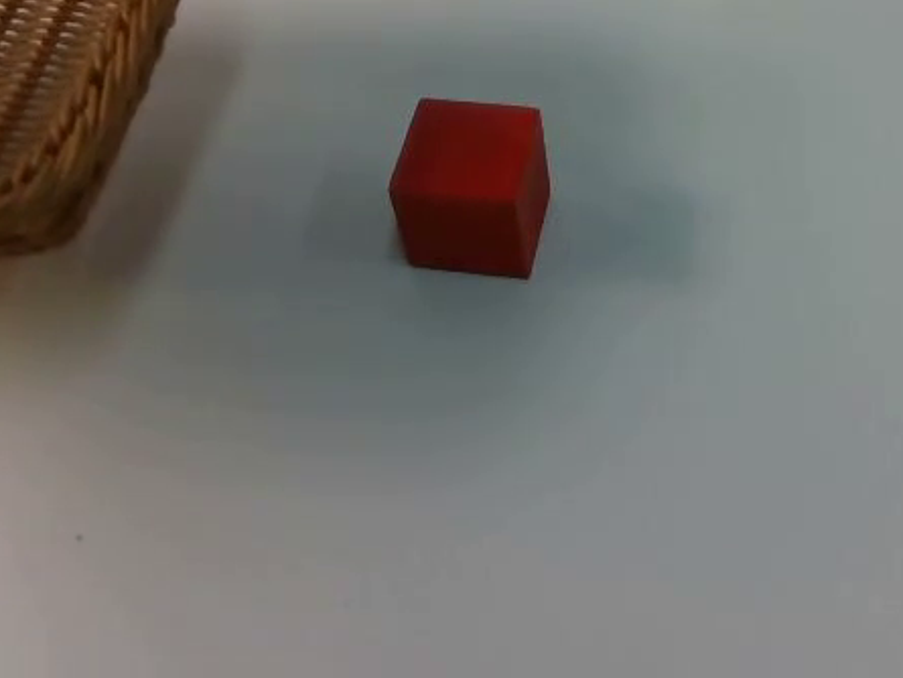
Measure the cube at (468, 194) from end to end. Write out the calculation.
Physical size ≈ 6.5 cm
Endpoints: (462, 270), (477, 104)
Apparent size = √((477 − 462)² + (270 − 104)²) = 167 px
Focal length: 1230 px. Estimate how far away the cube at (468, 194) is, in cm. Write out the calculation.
Distance = focal length × physical size ÷ apparent size = 1230 × 6.5 ÷ 167 = 47.9 cm
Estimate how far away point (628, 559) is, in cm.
40.3
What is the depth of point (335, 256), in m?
0.497
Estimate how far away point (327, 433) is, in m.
0.443
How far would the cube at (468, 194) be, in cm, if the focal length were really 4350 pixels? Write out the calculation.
Distance = focal length × physical size ÷ apparent size = 4350 × 6.5 ÷ 167 = 169.3 cm
